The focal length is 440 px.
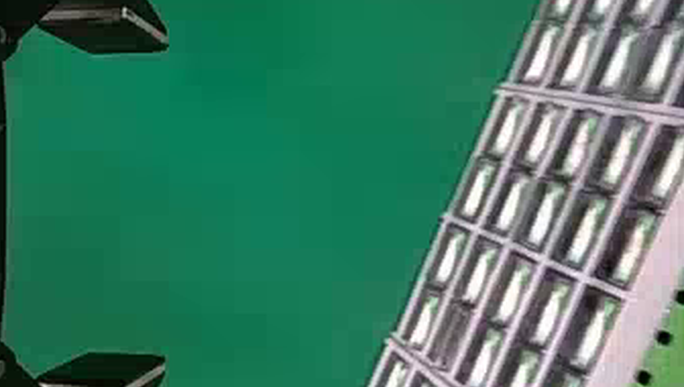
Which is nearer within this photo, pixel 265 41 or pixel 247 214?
pixel 265 41

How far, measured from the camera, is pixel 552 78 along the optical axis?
472mm

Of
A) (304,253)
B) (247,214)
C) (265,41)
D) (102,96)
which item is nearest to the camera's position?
(102,96)

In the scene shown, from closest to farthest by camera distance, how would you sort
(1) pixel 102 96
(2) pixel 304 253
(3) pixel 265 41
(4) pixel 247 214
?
(1) pixel 102 96 < (3) pixel 265 41 < (4) pixel 247 214 < (2) pixel 304 253

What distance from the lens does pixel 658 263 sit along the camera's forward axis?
0.386 m

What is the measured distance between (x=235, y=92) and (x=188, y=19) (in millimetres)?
62

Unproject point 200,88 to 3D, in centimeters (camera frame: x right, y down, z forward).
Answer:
(-10.8, -8.1, 34.9)

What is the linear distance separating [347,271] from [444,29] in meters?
0.273

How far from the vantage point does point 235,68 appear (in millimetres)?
356

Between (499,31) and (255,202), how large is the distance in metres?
0.333

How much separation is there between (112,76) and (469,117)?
0.359 m

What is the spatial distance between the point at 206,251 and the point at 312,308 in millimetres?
135

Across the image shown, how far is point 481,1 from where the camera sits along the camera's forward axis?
1.509 ft

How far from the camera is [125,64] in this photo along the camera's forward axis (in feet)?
1.053

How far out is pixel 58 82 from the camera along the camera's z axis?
304mm

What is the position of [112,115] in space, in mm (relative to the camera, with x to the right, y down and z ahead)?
(-163, -56, 326)

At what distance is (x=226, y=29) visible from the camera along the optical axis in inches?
13.56

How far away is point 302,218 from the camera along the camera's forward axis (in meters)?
0.428

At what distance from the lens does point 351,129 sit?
42.4 centimetres

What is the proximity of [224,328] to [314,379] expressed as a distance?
0.450ft

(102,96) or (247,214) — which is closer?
(102,96)

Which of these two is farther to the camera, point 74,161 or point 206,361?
point 206,361

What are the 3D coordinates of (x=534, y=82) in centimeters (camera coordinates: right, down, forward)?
(21.9, -12.6, 48.6)
